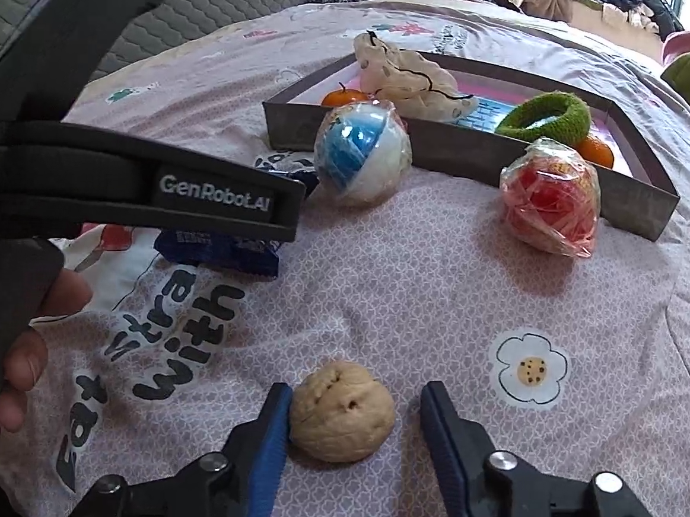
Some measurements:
how wide is the walnut at (343, 411), more than 0.6 inches? (Y/N)
Y
What distance separates the tray at (620, 207) from the camera? Measure in inches. Tell me briefly.
The tray at (620, 207) appears at a camera distance of 7.3 inches.
Guess how far the walnut at (343, 411) is from the lens. Measure in inches. Tell me briefly.
The camera sees the walnut at (343, 411) at a depth of 4.0 inches.
